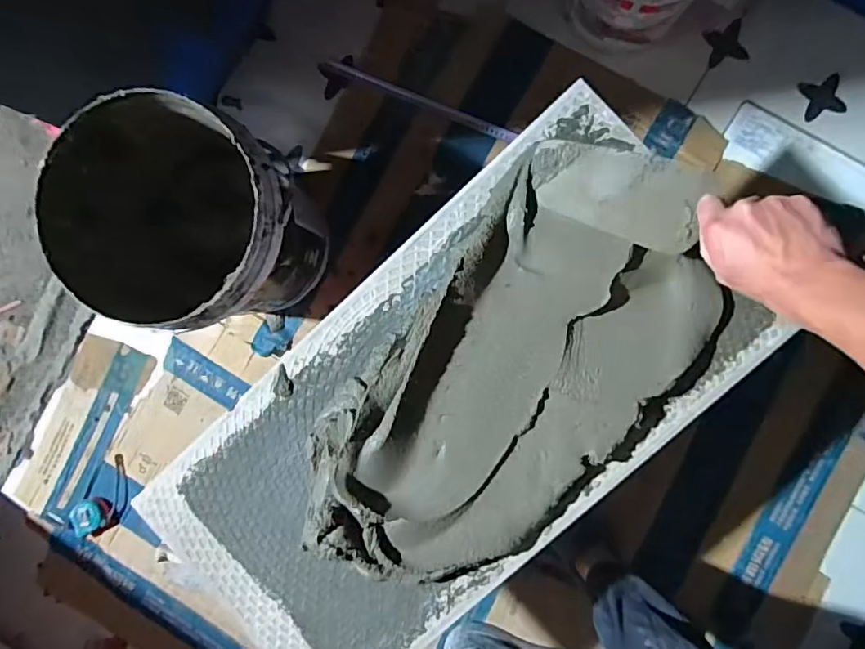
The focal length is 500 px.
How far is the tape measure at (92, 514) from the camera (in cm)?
102.9
